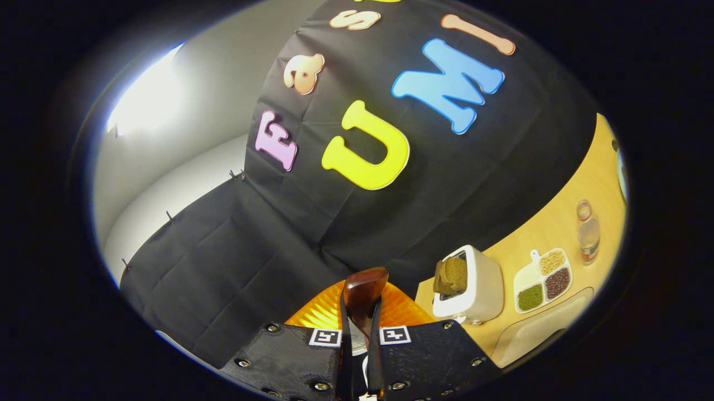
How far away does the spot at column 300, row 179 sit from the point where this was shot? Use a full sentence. The z-distance from the camera to the spot at column 300, row 179 is 80.2 centimeters.
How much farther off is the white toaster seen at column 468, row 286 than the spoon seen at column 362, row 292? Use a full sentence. The range offset of the white toaster seen at column 468, row 286 beyond the spoon seen at column 362, row 292 is 19.2 centimeters.
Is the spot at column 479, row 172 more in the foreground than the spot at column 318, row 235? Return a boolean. true
